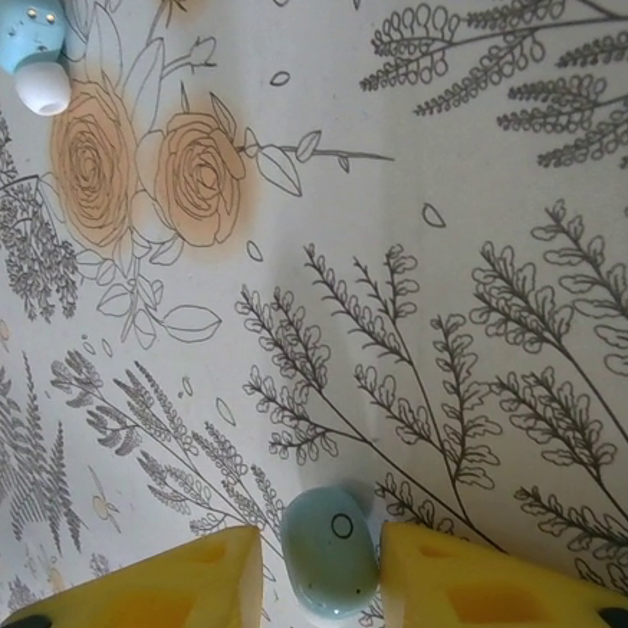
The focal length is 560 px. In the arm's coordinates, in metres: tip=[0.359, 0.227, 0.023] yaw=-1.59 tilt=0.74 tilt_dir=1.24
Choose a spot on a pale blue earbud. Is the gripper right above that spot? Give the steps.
Pale blue earbud: pixel (332, 551)
Going straight down, the gripper lands at: (321, 551)
Error right in the picture ≈ 0.002 m
Error up in the picture ≈ 0.000 m
Picture right, in the arm's axes = (cos(yaw), sin(yaw)) = (cos(-1.59), sin(-1.59)) = (-0.019, -1.000)
Picture up, in the arm's axes = (-sin(yaw), cos(yaw)) = (1.000, -0.019)
Move = error right × picture right + error up × picture up = 0.002 × (-0.019, -1.000) + 0.000 × (1.000, -0.019) = (0.000, -0.002) m
New position = tip + move = (0.359, 0.227) + (0.000, -0.002) = (0.359, 0.225) m
Length of the move = √(0.000² + (-0.002)²) = 0.002 m
Lined up (within 0.02 m)? 0.002 < 0.02, so yes
